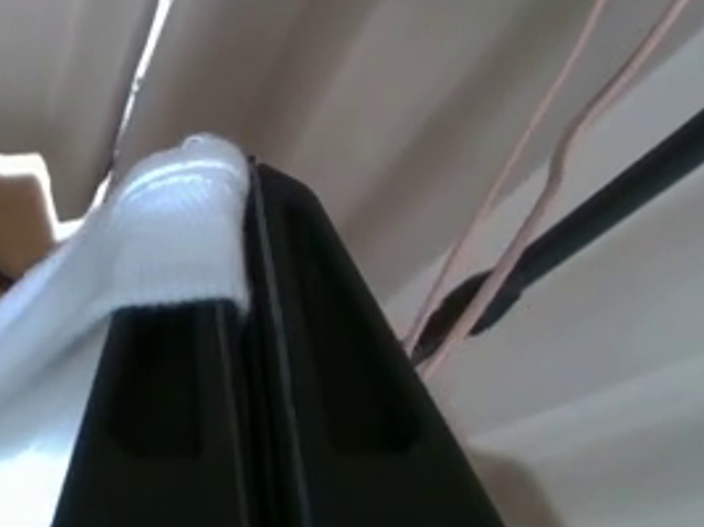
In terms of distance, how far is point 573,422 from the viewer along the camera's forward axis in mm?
1086

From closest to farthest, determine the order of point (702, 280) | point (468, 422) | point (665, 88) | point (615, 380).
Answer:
point (665, 88) → point (702, 280) → point (615, 380) → point (468, 422)

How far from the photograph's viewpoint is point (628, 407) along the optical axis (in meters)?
1.014

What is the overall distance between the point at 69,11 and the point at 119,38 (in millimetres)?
138

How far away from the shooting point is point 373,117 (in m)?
0.904

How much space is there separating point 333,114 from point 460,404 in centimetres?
47.6

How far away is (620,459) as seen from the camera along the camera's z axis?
1108mm

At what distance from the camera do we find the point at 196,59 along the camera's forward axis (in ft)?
3.140

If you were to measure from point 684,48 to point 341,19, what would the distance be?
29.6 cm

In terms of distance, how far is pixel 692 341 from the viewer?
88.4 centimetres

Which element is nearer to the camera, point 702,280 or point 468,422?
point 702,280

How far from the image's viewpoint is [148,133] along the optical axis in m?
1.085

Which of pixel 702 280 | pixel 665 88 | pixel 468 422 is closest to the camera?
pixel 665 88

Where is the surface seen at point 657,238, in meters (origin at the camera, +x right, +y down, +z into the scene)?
(0.267, -0.024, 0.848)

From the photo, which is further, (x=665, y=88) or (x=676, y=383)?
(x=676, y=383)

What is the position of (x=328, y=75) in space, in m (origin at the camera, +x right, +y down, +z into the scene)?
(-0.024, -0.184, 0.851)

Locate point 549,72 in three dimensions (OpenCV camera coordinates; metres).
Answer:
(0.160, -0.160, 0.763)

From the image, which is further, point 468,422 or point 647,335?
point 468,422

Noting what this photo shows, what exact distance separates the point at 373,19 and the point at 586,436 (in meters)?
0.590

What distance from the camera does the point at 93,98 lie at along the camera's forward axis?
110.8cm

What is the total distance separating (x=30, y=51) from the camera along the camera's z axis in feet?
3.715

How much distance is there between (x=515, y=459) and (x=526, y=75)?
2.061 feet

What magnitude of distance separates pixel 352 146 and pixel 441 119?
0.105 meters
